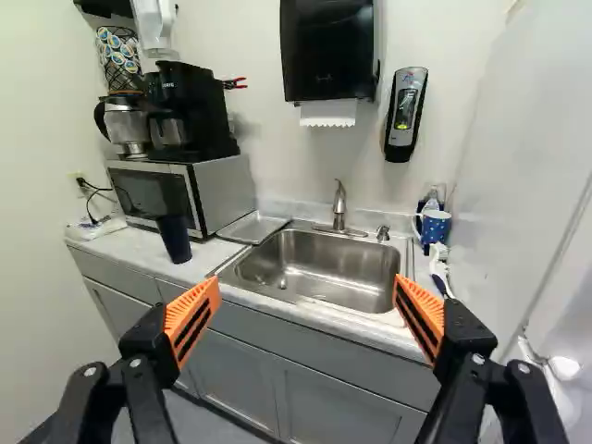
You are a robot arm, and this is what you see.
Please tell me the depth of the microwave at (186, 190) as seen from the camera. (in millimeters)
~790 mm.
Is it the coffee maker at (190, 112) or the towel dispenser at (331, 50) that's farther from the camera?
The coffee maker.
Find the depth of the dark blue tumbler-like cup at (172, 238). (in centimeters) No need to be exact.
~71 cm.
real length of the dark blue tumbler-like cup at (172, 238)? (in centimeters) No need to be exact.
~17 cm.
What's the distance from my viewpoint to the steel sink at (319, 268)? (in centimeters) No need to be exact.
~98 cm.
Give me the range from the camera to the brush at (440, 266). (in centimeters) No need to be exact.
~69 cm.
